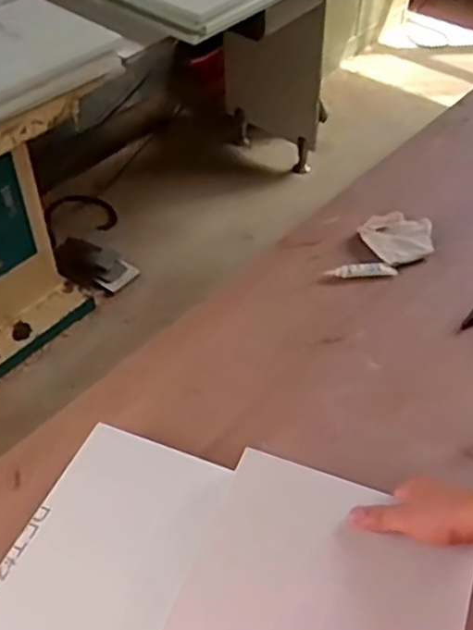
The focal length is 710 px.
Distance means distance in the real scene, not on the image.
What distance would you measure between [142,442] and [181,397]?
0.11 meters

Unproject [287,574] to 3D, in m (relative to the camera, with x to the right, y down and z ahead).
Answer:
(0.054, 0.276, 0.747)

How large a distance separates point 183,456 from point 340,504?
192mm

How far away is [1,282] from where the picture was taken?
78.21 inches

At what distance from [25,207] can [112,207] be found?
63.7 cm

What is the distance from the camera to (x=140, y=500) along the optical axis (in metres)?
0.79

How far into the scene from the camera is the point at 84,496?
78.7 centimetres

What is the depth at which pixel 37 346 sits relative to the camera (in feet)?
6.58

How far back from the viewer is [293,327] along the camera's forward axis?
1008 mm

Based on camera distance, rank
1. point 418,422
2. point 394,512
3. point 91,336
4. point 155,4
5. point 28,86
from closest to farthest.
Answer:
point 394,512 < point 418,422 < point 28,86 < point 155,4 < point 91,336

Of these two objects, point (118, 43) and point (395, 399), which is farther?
point (118, 43)

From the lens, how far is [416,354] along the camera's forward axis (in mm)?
993

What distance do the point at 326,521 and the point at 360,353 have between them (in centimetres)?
30.9

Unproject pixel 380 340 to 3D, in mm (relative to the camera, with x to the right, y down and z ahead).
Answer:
(206, 37, 1006)

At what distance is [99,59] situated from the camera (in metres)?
1.55

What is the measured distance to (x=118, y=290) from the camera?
2204 millimetres

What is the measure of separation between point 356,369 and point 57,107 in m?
0.93

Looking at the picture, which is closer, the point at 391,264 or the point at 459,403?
the point at 459,403

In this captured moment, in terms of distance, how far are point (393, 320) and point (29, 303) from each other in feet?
4.38

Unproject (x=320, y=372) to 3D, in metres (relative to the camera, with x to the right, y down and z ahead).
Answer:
(0.116, 0.079, 0.974)

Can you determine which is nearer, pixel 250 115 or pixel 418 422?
pixel 418 422

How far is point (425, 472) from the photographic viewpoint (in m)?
0.90

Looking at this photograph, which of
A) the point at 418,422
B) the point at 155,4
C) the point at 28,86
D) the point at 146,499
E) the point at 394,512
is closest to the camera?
the point at 394,512
